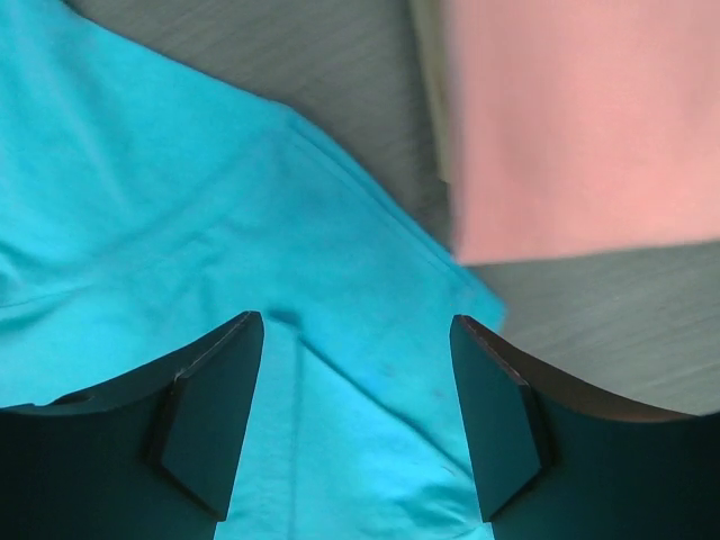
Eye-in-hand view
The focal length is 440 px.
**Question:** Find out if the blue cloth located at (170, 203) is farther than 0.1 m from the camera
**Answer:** Yes

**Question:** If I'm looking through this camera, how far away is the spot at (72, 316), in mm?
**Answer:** About 257 mm.

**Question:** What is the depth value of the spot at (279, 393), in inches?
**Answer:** Somewhere near 9.9 in.

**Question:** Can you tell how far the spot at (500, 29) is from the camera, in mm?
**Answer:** The spot at (500, 29) sits about 149 mm away.

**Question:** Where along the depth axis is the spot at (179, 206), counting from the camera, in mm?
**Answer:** Estimated at 235 mm.

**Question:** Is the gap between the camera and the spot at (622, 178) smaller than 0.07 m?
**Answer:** No

